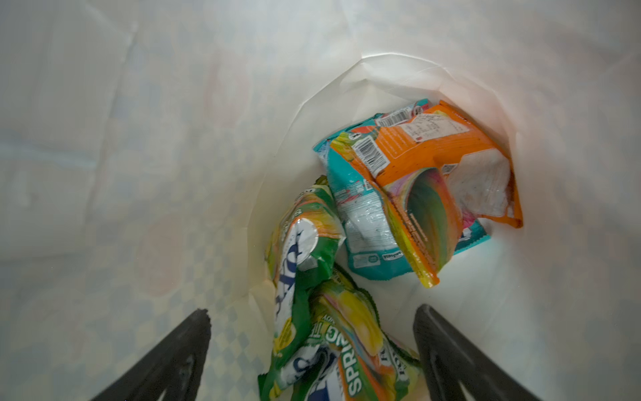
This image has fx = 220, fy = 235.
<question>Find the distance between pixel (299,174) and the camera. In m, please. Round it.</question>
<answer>0.27 m</answer>
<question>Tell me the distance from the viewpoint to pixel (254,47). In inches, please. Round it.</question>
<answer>6 in</answer>
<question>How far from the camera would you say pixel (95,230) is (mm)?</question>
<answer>103 mm</answer>
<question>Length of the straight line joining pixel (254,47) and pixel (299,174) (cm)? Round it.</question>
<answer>14 cm</answer>
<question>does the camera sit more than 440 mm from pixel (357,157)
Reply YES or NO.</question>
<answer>NO</answer>
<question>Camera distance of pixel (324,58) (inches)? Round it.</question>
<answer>8 in</answer>
